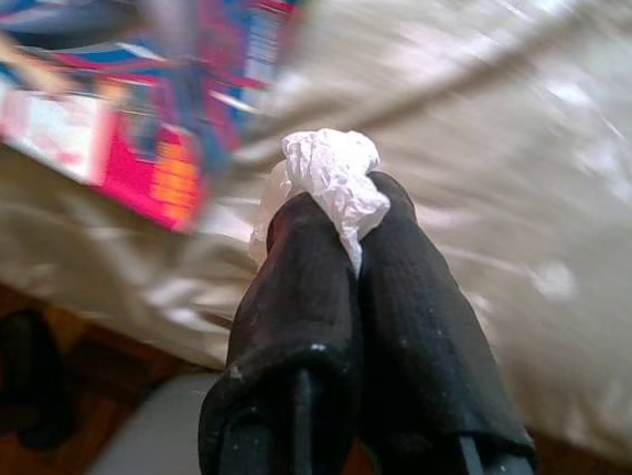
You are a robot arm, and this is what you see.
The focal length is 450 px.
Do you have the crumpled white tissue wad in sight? yes
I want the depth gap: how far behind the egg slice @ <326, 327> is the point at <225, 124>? I can't tell, because I don't see any egg slice.
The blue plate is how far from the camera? I don't see a blue plate.
